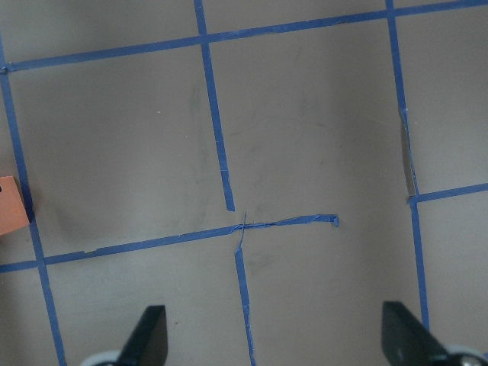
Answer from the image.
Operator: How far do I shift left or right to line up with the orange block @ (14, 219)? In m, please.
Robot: 0.282 left
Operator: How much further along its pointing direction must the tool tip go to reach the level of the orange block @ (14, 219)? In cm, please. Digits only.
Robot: 24.5
